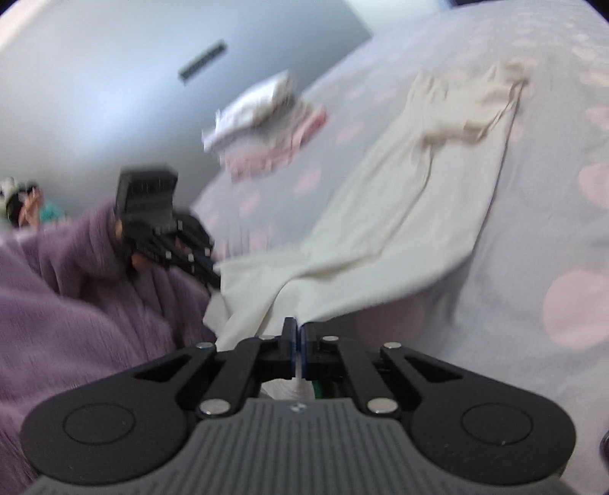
[request] Estimate the distance from the camera to the bed sheet at (533,229). I need it in cm. A rough figure will do. Use a full sentence.
[reply] The depth of the bed sheet at (533,229) is 20 cm.
[request] Find the distance between the spot at pixel (69,195) and the camera. I need it in cm. A rough figure will do. Use a full sentence.
[reply] The range from the camera to the spot at pixel (69,195) is 152 cm.
[request] closest to cam between the spot at pixel (144,34) and the spot at pixel (488,130)? Use a full sentence.
[reply] For the spot at pixel (144,34) versus the spot at pixel (488,130), closer to the camera is the spot at pixel (488,130).
[request] I'd like the distance from the camera to the spot at pixel (544,298). I need it in cm. A rough figure will do. Use a full sentence.
[reply] Measured from the camera, the spot at pixel (544,298) is 16 cm away.
[request] Determine whether the spot at pixel (71,162) is positioned at a distance of less than 80 cm from the camera. Write 1 for yes and 0 for no.
[reply] 0
[request] Could you estimate how far the spot at pixel (261,99) is from the camera in cm? A rough figure will do. Use a full sentence.
[reply] From the viewpoint of this photo, the spot at pixel (261,99) is 63 cm away.
[request] Camera-to-spot at pixel (170,83) range in cm? A rough figure will do. Use a full sentence.
[reply] The spot at pixel (170,83) appears at a camera distance of 155 cm.
